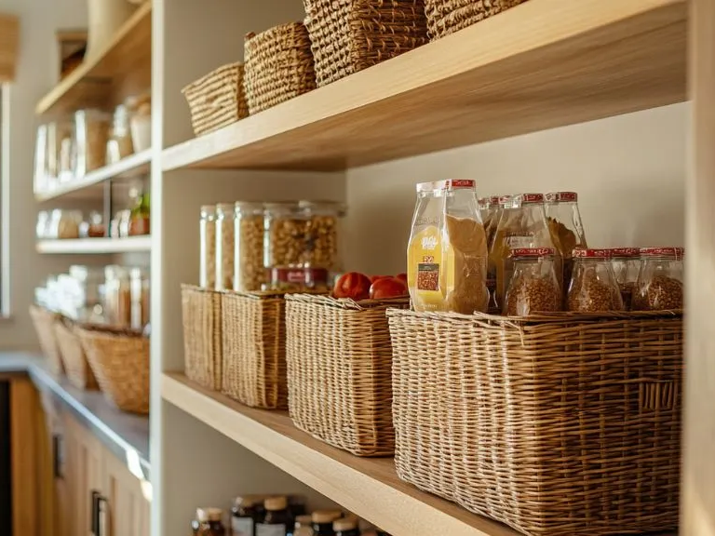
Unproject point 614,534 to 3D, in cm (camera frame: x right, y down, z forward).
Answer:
(23, 24, 84)

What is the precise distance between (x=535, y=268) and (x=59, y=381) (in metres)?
2.48

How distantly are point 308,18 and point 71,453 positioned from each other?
213 centimetres

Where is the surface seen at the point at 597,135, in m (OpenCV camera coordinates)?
(0.32, -0.18, 1.26)

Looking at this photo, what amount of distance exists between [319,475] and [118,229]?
1904mm

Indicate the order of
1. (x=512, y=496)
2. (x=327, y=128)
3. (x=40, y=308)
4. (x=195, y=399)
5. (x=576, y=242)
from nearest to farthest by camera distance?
(x=512, y=496) → (x=576, y=242) → (x=327, y=128) → (x=195, y=399) → (x=40, y=308)

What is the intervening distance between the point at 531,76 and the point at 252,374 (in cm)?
78

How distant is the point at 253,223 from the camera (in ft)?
5.65

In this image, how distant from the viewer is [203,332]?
1708 millimetres

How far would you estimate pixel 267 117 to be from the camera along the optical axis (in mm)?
1344

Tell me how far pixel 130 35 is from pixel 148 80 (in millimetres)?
709

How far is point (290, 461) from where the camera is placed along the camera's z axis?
1.29 m

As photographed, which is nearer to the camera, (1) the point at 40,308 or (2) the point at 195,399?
(2) the point at 195,399

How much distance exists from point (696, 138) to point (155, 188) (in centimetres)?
147

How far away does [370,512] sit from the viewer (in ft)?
3.48

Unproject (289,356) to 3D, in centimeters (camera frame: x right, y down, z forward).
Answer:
(-10, 13, 137)

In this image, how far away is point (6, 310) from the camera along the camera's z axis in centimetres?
415

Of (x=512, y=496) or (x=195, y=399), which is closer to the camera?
(x=512, y=496)

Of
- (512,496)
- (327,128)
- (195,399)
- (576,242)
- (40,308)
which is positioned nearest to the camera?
(512,496)

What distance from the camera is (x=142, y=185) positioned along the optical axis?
3.11 meters

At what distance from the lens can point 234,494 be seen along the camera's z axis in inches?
75.9

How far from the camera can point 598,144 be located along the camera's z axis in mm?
1261

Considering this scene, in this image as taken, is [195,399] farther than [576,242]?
Yes
